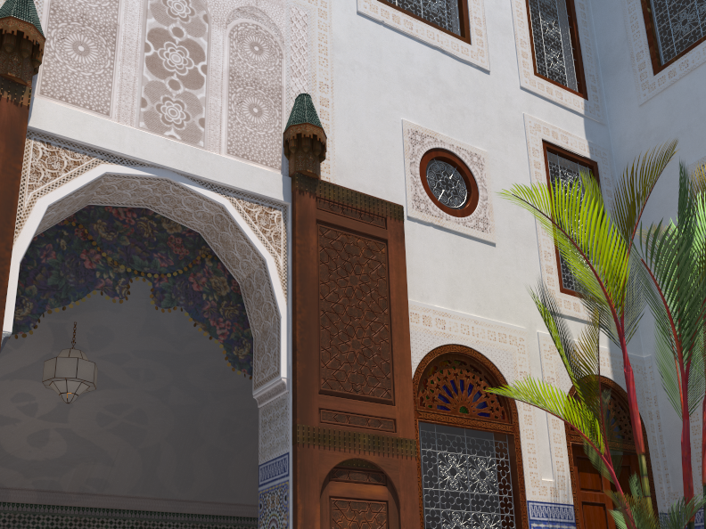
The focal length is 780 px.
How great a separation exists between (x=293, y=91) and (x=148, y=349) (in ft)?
7.75

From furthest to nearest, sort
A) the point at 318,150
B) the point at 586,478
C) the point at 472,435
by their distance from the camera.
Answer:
the point at 472,435 > the point at 586,478 > the point at 318,150

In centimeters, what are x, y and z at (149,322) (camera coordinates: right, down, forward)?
(-141, 40, 540)

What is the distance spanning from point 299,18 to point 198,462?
2890 mm

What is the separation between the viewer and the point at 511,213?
14.1 feet

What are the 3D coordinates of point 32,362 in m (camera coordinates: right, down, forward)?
(-2.01, 0.61, 4.86)

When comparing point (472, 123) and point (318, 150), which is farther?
point (472, 123)

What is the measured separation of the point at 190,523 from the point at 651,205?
11.4ft

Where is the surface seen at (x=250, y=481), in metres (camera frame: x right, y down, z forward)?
(-0.72, 1.51, 5.31)

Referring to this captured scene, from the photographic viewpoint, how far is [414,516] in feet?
10.1

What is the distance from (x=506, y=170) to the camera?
4404 millimetres

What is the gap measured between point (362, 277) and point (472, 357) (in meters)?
0.71

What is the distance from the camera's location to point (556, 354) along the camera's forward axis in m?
4.04

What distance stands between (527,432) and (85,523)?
2.76 metres

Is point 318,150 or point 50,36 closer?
point 50,36

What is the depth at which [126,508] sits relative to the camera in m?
4.78

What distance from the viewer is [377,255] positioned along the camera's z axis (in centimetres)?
355

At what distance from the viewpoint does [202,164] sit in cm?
328

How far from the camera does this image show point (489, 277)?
3999 mm

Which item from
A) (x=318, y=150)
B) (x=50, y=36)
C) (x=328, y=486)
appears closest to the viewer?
(x=328, y=486)

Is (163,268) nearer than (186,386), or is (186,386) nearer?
(163,268)

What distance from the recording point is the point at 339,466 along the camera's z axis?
9.85ft

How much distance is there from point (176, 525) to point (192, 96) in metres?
2.86
